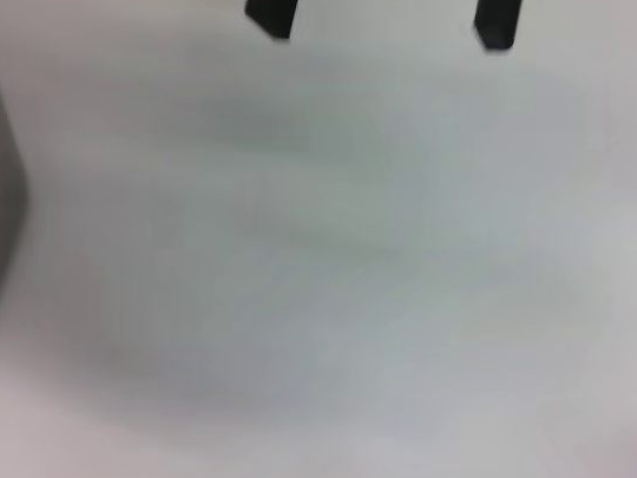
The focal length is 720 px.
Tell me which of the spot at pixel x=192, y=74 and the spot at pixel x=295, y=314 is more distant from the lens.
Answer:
the spot at pixel x=192, y=74
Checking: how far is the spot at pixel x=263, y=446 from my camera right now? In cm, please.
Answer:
~28.6 cm
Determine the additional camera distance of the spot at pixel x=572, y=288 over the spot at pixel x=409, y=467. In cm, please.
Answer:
~5.3 cm
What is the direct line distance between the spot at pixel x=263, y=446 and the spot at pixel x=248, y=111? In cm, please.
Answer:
~17.6 cm
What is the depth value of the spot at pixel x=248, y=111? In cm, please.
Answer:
~37.8 cm
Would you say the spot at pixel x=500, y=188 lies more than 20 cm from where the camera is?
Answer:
yes
